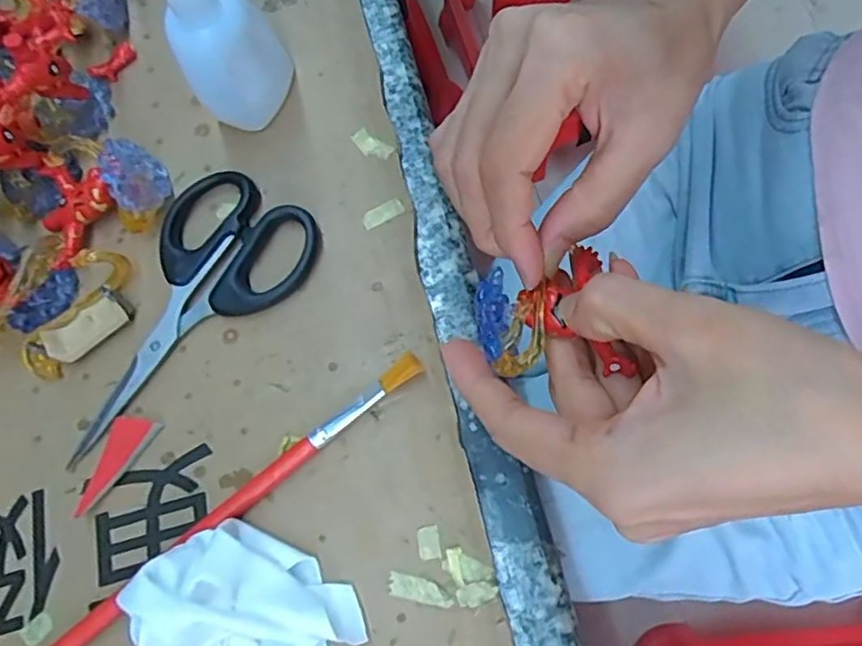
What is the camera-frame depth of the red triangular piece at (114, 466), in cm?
24.6
